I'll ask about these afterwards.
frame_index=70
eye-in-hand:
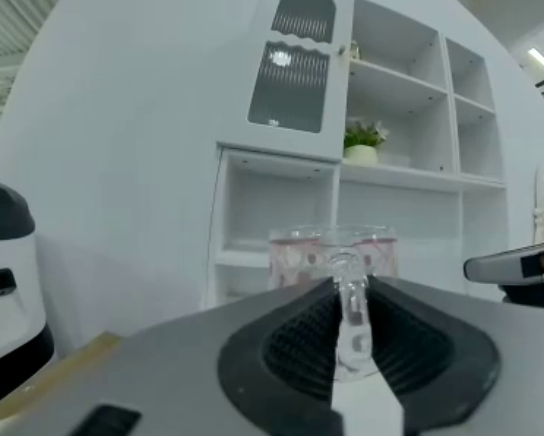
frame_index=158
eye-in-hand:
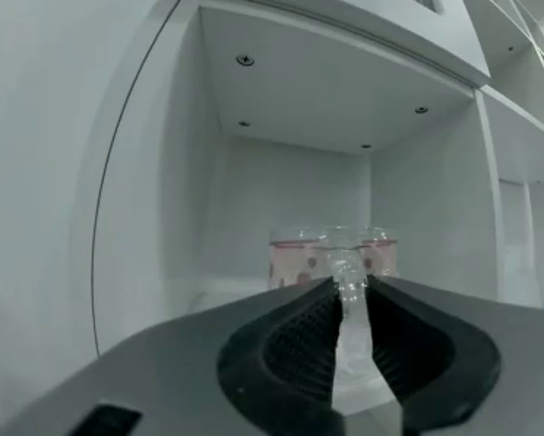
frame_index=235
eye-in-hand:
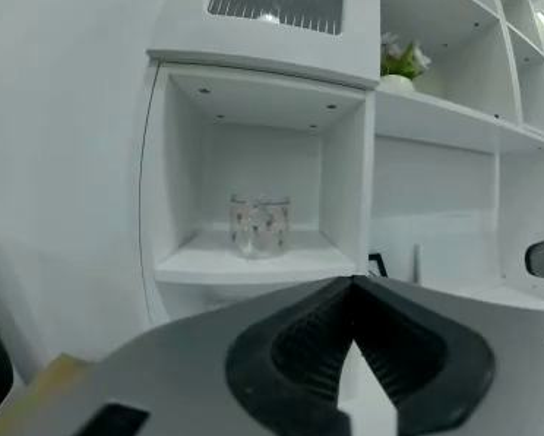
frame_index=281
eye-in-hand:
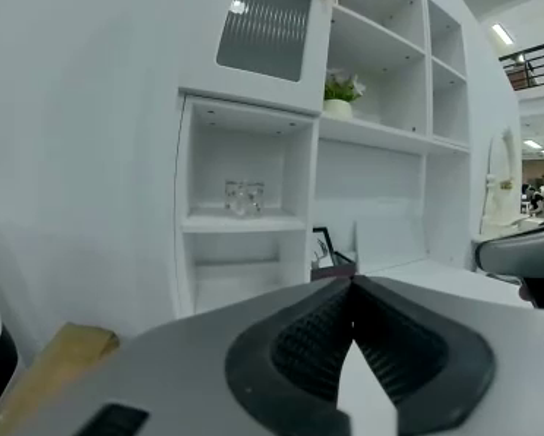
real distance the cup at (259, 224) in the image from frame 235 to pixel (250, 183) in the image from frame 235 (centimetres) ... 19.9
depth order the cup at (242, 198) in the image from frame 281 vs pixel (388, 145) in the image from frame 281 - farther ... pixel (388, 145) in the image from frame 281
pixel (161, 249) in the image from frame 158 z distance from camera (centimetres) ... 15.5
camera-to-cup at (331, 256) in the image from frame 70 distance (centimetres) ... 12.0
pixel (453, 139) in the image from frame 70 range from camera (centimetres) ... 51.6
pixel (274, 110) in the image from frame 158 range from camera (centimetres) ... 23.8
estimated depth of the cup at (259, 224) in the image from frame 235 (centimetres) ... 31.3
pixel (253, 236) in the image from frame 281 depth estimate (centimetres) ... 71.3
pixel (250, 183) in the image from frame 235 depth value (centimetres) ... 49.2
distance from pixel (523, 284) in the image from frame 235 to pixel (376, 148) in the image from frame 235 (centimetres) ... 73.3
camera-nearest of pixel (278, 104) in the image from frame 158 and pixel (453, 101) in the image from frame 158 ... pixel (453, 101) in the image from frame 158
